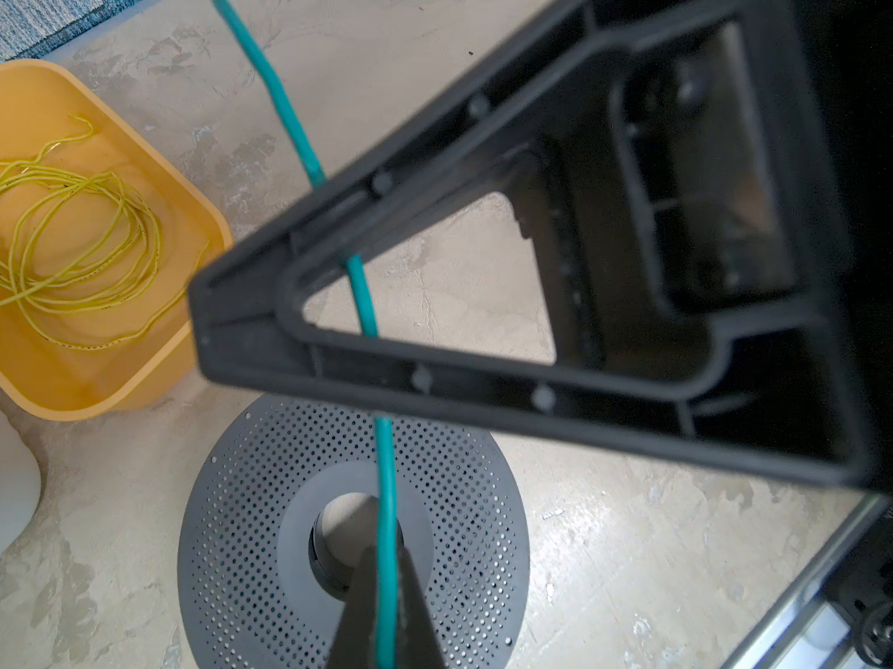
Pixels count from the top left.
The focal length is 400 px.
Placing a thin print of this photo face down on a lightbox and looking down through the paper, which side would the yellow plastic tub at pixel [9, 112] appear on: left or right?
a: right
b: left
a
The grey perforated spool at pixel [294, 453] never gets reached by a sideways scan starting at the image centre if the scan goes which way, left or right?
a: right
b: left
a
